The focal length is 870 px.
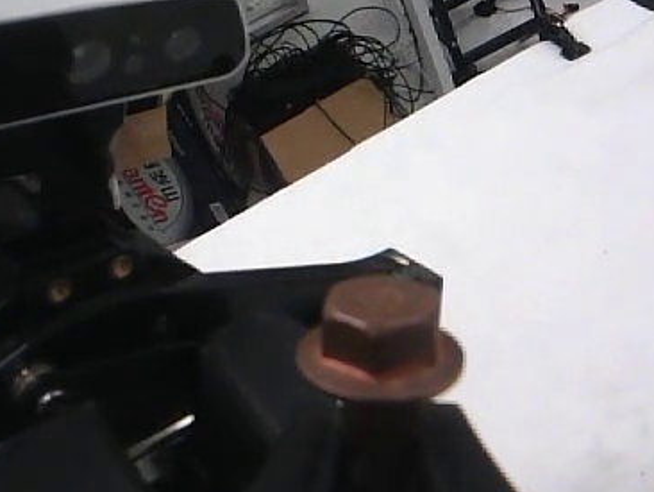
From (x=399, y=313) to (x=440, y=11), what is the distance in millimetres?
2186

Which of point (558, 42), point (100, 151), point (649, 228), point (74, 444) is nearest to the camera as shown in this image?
point (74, 444)

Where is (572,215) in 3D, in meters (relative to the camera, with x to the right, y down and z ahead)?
(0.172, -0.021, 0.603)

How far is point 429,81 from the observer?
6.698 feet

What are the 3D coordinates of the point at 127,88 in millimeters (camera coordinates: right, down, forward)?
(-40, -32, 179)

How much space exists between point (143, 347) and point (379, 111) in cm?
184.3

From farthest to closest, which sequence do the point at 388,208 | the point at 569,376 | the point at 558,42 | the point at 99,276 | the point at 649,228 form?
the point at 558,42 > the point at 388,208 > the point at 649,228 > the point at 569,376 > the point at 99,276

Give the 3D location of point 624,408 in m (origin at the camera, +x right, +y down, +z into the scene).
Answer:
(0.162, 0.089, 0.472)

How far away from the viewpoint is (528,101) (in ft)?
2.39

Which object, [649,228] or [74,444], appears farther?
[649,228]

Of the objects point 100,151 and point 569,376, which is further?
point 569,376

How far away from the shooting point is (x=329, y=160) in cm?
199.4

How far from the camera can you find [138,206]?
2083 mm

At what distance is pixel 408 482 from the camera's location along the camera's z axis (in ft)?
0.35

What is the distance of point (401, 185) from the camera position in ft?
2.34

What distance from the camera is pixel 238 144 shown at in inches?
83.32

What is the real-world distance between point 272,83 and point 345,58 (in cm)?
19.5

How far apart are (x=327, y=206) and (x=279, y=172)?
1.27 metres

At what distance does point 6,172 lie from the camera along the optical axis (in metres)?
0.20

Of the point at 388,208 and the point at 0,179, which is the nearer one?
the point at 0,179

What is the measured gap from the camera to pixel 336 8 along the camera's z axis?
2.88 m

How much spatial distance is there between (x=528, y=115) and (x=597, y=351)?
0.27 metres

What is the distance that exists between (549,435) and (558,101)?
1.087ft
